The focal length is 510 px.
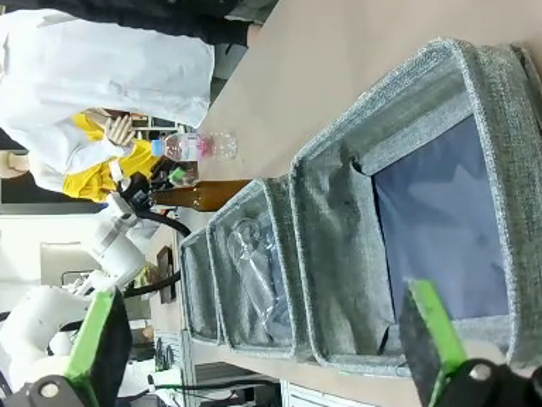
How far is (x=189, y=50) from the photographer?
1.406 meters

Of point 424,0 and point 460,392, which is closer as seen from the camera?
point 460,392

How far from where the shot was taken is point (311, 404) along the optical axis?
40.75 inches

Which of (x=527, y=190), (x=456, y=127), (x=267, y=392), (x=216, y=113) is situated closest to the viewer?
(x=527, y=190)

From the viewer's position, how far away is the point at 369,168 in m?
0.533

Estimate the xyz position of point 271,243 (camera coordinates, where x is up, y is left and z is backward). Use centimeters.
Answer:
(-6.4, -0.1, -80.5)

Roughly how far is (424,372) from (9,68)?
1.502 meters

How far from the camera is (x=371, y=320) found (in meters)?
0.527

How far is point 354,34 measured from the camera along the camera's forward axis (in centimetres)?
56.9

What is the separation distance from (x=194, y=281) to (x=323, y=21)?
26.80 inches

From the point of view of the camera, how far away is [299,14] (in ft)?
2.301

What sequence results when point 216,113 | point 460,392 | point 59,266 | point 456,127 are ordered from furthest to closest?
point 59,266, point 216,113, point 456,127, point 460,392

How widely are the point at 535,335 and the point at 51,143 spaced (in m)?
1.530

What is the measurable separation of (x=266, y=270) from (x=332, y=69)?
0.353m

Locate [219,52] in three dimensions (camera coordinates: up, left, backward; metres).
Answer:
(0.448, 0.153, -1.470)

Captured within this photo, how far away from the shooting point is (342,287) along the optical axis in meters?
0.543

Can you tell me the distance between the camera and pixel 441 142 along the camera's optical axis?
0.427 meters

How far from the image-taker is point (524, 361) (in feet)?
0.864

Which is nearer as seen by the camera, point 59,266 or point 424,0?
point 424,0

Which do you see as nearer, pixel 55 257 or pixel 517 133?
pixel 517 133

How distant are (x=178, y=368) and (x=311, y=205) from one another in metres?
2.045

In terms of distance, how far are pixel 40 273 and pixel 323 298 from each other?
5263 mm

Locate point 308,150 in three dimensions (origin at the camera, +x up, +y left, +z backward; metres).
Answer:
(0.053, -0.038, -0.513)
